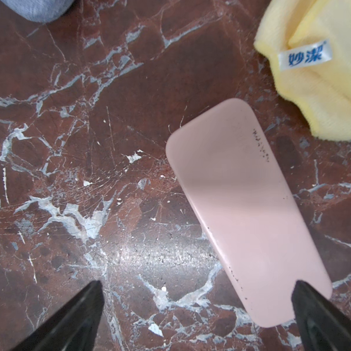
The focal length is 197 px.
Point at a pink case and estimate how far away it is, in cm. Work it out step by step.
Pixel: (247, 212)
Endpoints: (207, 235), (291, 193)
Size in pixels = sqrt((291 - 207)**2 + (235 - 193)**2) = 94 px
True size ~ 6.8 cm
Depth = focal length * true size / size in pixels = 197 * 6.8 / 94 = 14.3 cm
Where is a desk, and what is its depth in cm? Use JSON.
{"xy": [43, 151], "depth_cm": 17.8}
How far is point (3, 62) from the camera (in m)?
0.169
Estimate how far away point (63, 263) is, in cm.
19.4
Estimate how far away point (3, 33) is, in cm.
16.5
